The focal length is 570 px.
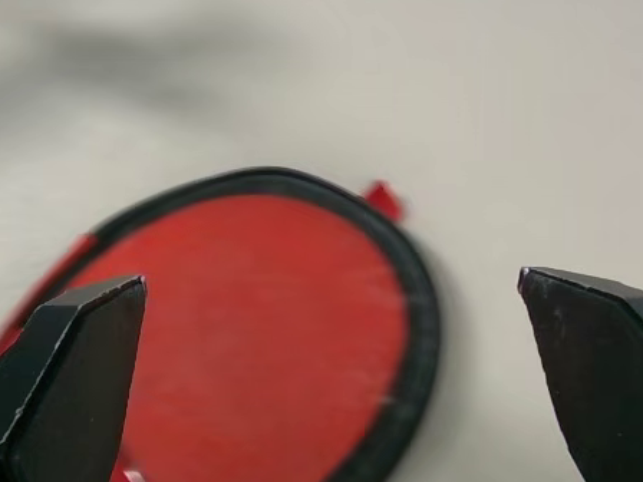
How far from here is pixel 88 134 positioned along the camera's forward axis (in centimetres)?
32.4

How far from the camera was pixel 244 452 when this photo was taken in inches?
7.84

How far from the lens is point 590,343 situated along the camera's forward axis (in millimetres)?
87

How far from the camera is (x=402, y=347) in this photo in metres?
0.217

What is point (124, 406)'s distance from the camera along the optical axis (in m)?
0.089

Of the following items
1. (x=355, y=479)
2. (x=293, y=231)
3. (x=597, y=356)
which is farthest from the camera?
(x=293, y=231)

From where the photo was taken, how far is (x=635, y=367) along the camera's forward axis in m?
0.077

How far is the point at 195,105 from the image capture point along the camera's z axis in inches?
13.08

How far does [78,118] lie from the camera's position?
334 mm

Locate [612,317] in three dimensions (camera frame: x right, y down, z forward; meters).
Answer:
(0.040, 0.010, 0.082)

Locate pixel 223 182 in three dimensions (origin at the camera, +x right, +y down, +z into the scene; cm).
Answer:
(-4.9, -2.9, 27.6)

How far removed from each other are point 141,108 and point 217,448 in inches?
8.58

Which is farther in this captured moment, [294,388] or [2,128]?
[2,128]

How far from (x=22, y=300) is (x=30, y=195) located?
70mm

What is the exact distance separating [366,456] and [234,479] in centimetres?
4.6

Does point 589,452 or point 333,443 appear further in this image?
point 333,443

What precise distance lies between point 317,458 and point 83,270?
0.136 meters

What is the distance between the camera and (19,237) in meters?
0.278

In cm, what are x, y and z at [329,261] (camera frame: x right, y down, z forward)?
(0.3, 0.9, 24.3)

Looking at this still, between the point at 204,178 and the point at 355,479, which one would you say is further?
the point at 204,178

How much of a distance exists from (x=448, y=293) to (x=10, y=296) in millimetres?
200

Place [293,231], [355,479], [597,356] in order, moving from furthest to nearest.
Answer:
[293,231] > [355,479] > [597,356]
